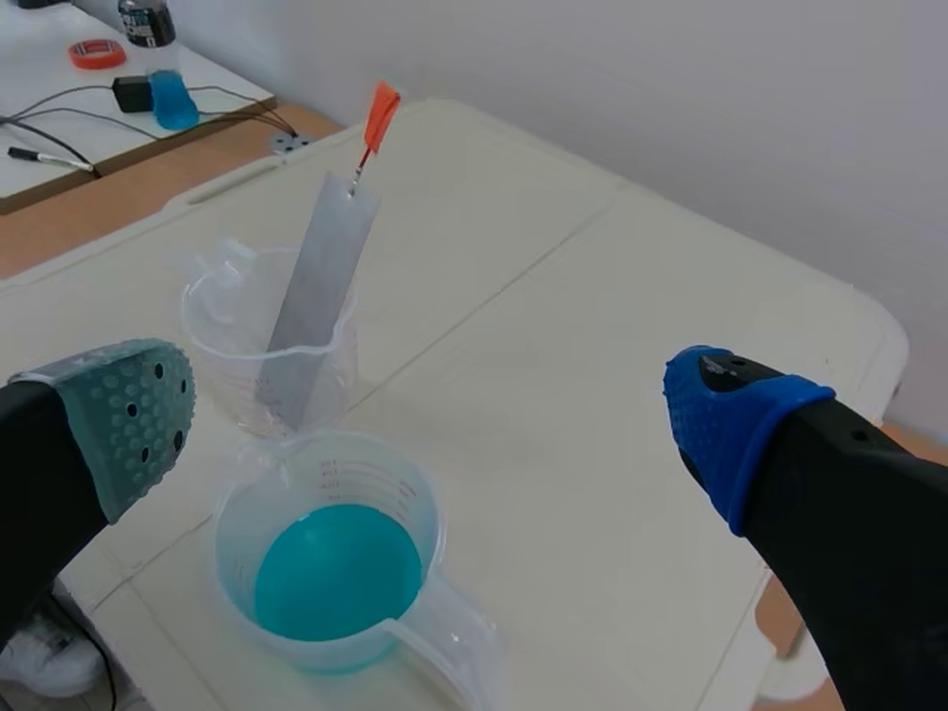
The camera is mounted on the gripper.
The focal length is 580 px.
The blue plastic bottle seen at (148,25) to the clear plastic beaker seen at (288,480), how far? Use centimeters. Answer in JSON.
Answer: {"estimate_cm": 89.0}
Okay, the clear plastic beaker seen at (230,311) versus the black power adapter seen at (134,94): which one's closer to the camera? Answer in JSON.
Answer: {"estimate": "clear plastic beaker"}
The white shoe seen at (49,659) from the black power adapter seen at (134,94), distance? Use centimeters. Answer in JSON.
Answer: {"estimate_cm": 100.2}
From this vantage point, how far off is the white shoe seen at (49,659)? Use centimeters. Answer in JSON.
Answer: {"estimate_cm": 101.8}
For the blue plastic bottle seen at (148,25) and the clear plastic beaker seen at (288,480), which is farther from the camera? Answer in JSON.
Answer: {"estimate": "blue plastic bottle"}
